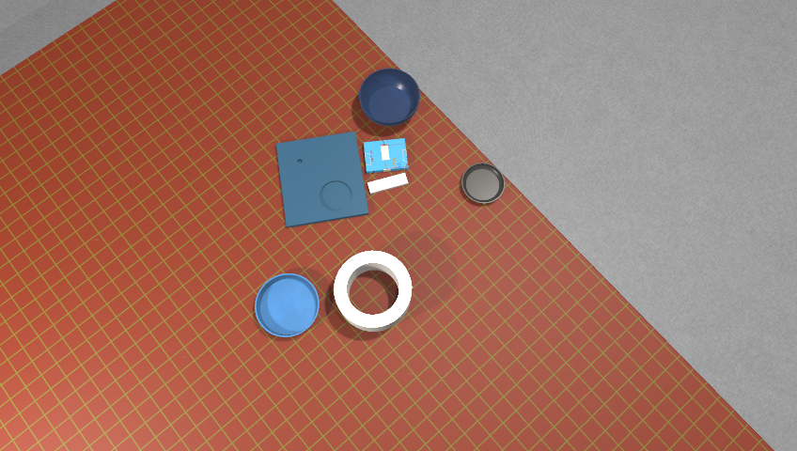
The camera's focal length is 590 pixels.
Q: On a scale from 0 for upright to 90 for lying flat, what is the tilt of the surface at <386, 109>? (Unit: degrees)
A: 90 deg
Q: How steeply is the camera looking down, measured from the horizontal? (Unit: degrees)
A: 73 deg
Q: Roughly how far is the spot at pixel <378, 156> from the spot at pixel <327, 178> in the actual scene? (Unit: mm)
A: 89 mm
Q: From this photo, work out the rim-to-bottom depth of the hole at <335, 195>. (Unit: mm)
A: 4 mm
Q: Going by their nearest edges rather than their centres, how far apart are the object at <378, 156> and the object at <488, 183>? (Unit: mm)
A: 88 mm
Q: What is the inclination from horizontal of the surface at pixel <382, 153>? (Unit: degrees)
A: 0 deg
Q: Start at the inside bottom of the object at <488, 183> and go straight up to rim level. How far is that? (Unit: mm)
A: 8 mm
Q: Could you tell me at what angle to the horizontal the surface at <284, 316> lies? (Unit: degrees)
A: 0 deg
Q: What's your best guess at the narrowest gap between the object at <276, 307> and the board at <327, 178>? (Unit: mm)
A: 77 mm
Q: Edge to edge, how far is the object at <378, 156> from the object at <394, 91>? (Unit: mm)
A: 21 mm
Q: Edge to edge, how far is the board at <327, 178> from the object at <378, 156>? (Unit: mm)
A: 7 mm
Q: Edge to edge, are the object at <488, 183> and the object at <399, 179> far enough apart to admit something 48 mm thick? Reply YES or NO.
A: YES
